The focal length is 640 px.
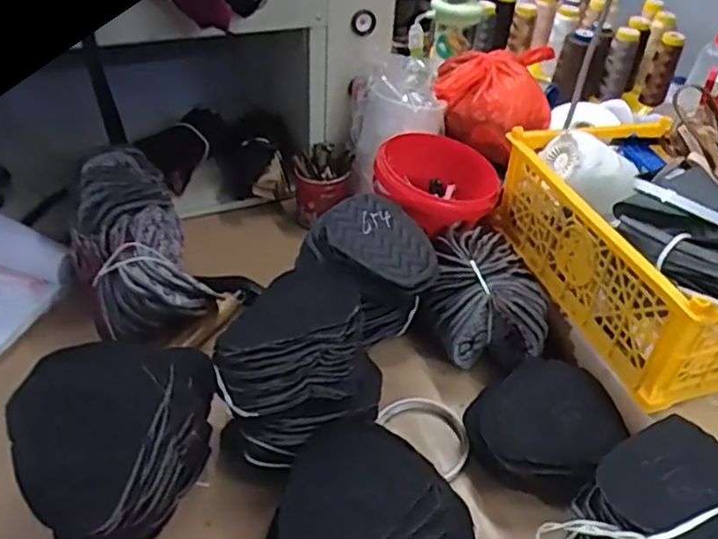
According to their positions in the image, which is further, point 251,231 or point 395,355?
point 251,231

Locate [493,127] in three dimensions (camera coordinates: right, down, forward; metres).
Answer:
(0.150, -0.158, 0.702)

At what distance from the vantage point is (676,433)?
420 mm

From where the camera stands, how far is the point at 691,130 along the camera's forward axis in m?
0.546

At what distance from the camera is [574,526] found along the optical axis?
392 mm

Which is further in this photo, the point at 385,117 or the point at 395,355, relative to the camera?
the point at 385,117

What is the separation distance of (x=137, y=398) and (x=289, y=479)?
0.141 meters

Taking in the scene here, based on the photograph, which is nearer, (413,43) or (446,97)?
(446,97)

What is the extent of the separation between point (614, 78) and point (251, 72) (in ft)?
1.631

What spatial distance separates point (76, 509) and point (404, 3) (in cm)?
69.5

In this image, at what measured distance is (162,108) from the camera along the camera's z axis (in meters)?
0.845

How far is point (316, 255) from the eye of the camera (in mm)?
549

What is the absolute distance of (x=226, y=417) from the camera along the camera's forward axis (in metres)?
0.523

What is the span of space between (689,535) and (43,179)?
707 millimetres

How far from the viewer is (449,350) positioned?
0.555m

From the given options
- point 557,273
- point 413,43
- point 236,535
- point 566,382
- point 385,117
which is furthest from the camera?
point 413,43

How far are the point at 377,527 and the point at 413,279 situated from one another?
20.5 cm

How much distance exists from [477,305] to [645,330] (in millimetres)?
140

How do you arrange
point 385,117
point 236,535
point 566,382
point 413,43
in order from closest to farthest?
point 236,535 < point 566,382 < point 385,117 < point 413,43

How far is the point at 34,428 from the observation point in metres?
0.385

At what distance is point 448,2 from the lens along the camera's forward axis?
75.7 centimetres

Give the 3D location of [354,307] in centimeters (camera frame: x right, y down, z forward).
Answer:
(-0.3, 2.6, 44.9)

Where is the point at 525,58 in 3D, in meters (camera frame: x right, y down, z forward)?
(0.193, -0.245, 0.728)
